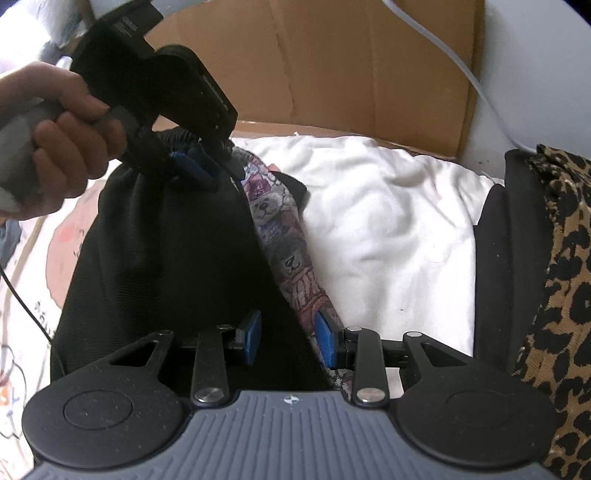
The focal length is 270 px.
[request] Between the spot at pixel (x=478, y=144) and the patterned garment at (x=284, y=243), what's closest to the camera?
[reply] the patterned garment at (x=284, y=243)
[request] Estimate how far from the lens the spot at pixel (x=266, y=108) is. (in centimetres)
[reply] about 37.2 centimetres
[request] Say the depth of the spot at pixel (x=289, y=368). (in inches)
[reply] about 5.5 inches
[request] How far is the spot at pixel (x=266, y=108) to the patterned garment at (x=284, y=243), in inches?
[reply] about 10.7 inches
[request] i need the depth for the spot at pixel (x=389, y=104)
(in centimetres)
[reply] about 27.0 centimetres
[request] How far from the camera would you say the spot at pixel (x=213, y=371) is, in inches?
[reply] about 2.5 inches
